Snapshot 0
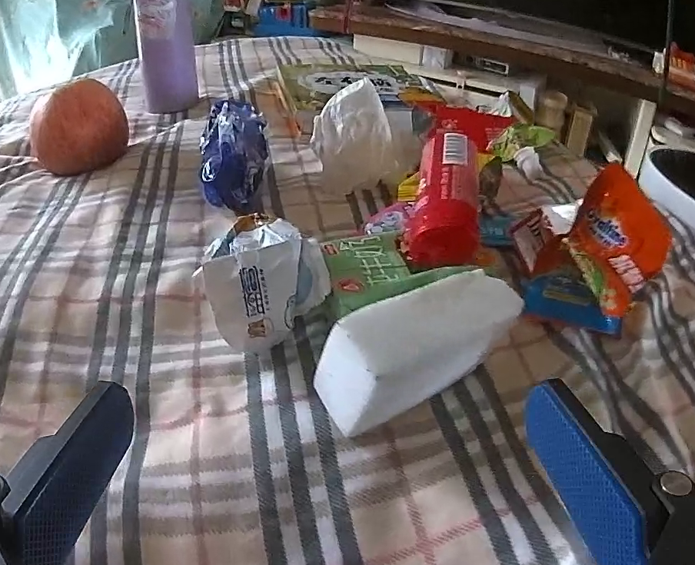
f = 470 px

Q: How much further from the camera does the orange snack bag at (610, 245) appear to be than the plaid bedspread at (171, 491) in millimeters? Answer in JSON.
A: {"estimate_mm": 54}
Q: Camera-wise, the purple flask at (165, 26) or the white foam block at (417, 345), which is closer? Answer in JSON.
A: {"estimate": "white foam block"}
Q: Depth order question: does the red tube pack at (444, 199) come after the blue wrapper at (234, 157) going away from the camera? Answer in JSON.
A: {"estimate": false}
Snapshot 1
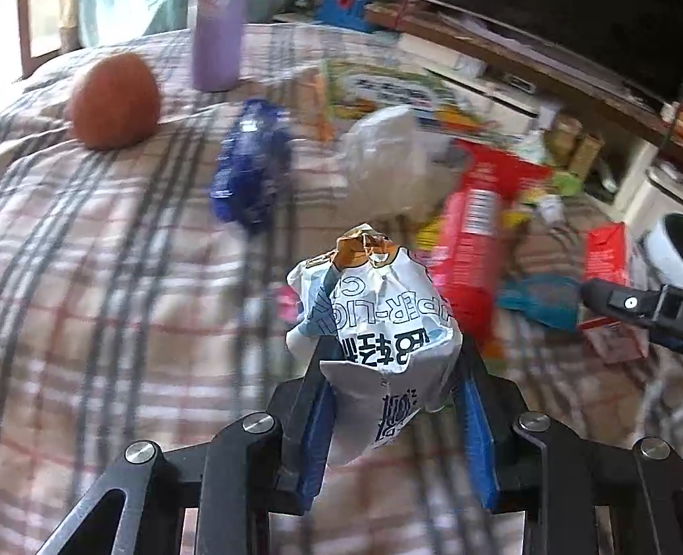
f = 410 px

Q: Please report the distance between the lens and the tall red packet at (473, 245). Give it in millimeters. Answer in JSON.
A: {"estimate_mm": 191}
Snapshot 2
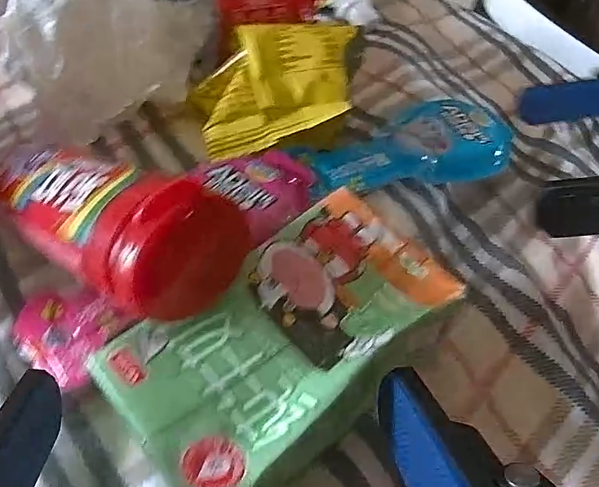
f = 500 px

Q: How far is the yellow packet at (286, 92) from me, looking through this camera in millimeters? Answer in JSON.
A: {"estimate_mm": 168}
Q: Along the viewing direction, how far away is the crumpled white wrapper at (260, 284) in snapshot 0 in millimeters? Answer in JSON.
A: {"estimate_mm": 222}
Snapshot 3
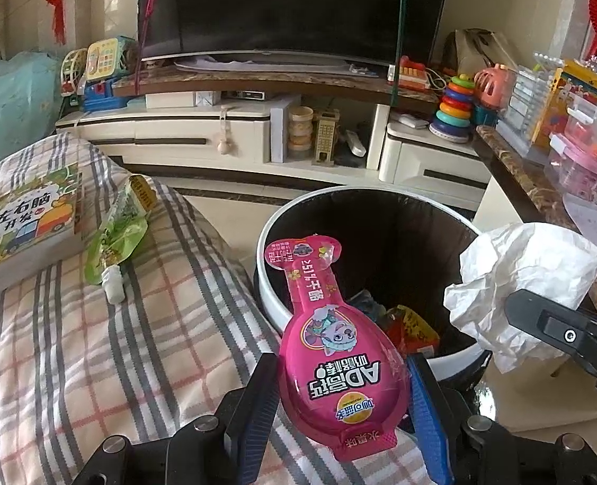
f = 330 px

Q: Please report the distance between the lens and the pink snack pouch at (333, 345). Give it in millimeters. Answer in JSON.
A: {"estimate_mm": 106}
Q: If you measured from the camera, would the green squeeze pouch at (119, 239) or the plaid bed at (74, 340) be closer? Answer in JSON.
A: {"estimate": "plaid bed"}
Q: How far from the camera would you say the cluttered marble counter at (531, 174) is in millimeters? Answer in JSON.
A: {"estimate_mm": 545}
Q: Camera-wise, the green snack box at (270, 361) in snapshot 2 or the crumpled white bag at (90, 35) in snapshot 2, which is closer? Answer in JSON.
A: {"estimate": "green snack box"}
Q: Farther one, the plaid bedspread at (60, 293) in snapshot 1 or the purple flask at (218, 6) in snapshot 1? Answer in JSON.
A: {"estimate": "purple flask"}
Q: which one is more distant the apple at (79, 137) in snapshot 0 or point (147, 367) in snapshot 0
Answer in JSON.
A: {"estimate": "apple at (79, 137) in snapshot 0"}
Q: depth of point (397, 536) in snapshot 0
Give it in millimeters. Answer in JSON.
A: {"estimate_mm": 169}
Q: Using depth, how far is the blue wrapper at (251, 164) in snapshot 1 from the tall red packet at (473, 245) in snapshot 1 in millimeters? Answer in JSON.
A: {"estimate_mm": 146}
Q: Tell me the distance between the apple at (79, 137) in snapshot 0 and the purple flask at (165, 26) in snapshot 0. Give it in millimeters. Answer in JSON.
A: {"estimate_mm": 168}
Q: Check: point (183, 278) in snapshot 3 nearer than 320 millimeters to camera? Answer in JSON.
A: {"estimate": true}
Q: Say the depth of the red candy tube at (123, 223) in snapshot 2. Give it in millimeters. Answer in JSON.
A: {"estimate_mm": 114}
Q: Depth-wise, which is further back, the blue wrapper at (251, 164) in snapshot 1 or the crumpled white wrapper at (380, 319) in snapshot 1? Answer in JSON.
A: {"estimate": "blue wrapper"}
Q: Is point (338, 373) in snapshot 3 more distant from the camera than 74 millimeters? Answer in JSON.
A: {"estimate": true}
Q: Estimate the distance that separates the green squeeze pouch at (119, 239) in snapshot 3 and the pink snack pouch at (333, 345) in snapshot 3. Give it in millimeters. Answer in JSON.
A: {"estimate_mm": 218}
